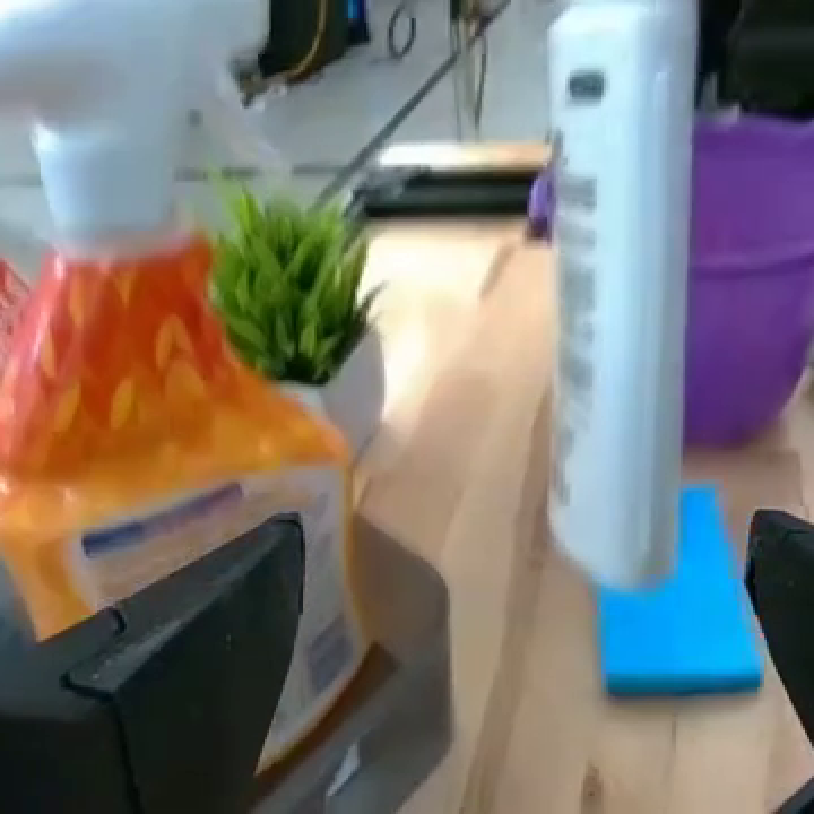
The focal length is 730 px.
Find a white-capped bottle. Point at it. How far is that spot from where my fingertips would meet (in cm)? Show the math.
Where the fingertips would meet: pixel (531, 541), depth ≈ 11.0 cm
White-capped bottle: pixel (620, 41), depth ≈ 15.7 cm
Ahead = object depth - fingertip depth = 15.7 - 11.0 = 4.7 cm
Right of the fingertips ≈ 2.4 cm
Down from the fingertips ≈ -9.9 cm
Straight-line distance = √(ahead² + right² + down²) = √(4.7² + 2.4² + (-9.9)²) = 11.2 cm
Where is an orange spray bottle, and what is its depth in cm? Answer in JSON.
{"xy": [152, 451], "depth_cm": 20.7}
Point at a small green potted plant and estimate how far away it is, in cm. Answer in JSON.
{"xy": [288, 297], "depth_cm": 35.7}
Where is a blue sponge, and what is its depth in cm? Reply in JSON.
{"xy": [674, 629], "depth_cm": 30.4}
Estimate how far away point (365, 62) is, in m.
4.40
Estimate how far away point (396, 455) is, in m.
0.44
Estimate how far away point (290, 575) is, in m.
0.10
